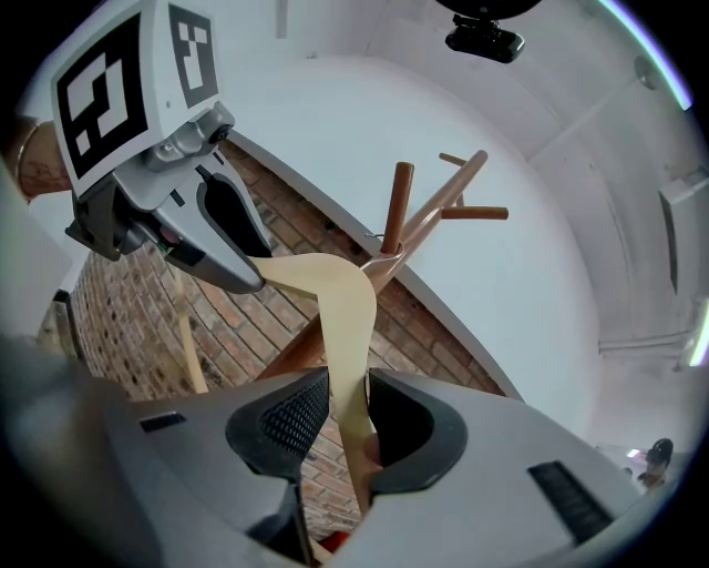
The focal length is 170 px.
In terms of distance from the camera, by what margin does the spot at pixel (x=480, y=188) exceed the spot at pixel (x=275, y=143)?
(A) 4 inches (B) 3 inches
(B) 3 inches
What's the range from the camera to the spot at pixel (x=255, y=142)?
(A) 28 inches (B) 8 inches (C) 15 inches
(C) 15 inches
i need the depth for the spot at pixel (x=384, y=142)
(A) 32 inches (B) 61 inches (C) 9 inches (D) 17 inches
(D) 17 inches
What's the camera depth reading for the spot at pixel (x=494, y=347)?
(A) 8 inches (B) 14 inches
(B) 14 inches
